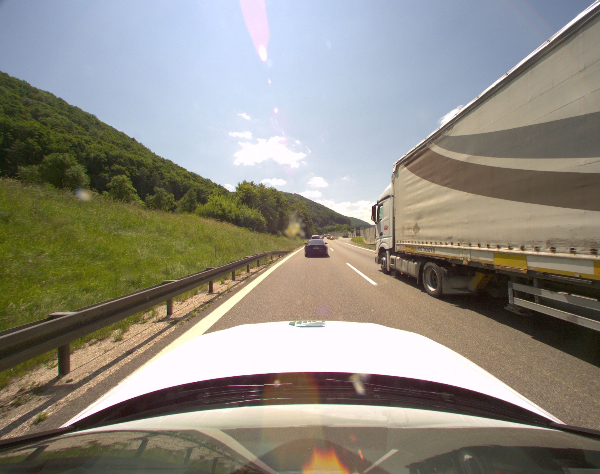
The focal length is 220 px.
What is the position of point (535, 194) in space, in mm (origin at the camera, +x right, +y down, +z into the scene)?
(3163, -548, 3071)

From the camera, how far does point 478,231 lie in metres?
4.10

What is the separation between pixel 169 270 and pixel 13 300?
15.4 feet

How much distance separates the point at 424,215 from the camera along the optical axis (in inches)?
234

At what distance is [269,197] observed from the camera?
52.6m

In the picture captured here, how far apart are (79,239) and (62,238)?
1.49 ft

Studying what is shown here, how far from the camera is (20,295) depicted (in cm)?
430

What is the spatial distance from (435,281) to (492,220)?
2.33 meters

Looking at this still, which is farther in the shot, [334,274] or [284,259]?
[284,259]

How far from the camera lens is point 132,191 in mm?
66037

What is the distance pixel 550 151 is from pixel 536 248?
126 cm

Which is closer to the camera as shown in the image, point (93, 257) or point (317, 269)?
point (93, 257)

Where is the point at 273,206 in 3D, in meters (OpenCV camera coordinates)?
(-7.21, -6.87, 53.20)

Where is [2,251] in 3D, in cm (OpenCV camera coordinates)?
(-734, 39, 547)

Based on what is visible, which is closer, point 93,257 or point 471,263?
point 471,263

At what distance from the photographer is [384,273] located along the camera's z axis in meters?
9.29

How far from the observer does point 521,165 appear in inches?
128

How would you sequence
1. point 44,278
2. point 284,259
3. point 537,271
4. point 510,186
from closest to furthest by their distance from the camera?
1. point 537,271
2. point 510,186
3. point 44,278
4. point 284,259

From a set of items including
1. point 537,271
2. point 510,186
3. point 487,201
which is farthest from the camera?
point 487,201

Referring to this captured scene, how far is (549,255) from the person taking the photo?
293 cm

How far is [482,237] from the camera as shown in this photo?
4.00 m

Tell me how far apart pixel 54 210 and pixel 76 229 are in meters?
1.70

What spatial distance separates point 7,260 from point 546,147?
1062 centimetres
